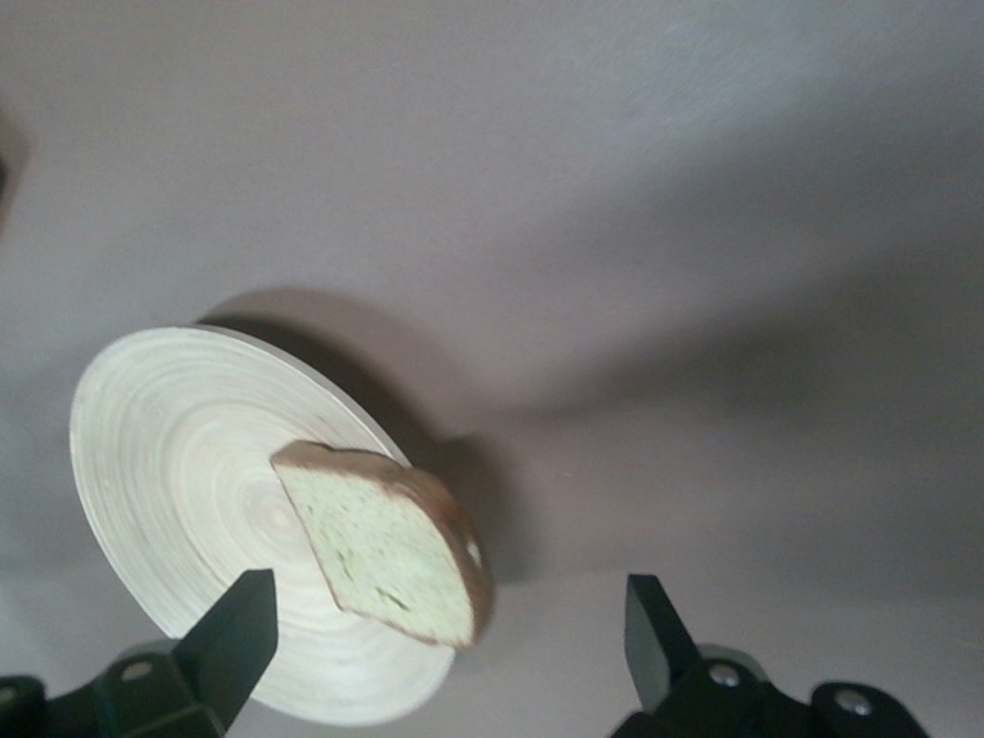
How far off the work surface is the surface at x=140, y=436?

1.1 inches.

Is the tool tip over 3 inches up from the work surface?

Yes.

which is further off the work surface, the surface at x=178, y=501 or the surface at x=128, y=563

The surface at x=128, y=563.

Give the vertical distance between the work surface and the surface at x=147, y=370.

1.4 inches.

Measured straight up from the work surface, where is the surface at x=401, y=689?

1.1 inches.

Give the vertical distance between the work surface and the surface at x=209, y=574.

0.7 inches.

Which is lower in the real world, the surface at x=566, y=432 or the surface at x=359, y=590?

The surface at x=566, y=432.

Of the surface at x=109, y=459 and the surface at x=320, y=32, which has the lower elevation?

The surface at x=320, y=32.

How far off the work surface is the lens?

10.6 inches.

